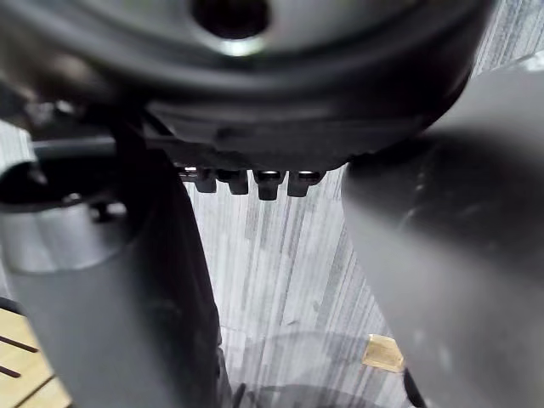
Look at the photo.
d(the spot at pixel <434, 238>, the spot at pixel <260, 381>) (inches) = 43.2
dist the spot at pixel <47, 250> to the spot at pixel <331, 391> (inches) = 44.3
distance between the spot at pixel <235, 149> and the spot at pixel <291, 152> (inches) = 0.6
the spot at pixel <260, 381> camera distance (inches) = 37.7
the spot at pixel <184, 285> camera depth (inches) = 2.6
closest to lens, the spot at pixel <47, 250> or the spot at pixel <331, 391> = spot at pixel <47, 250>
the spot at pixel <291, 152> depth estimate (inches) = 2.8
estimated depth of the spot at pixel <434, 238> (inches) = 2.5
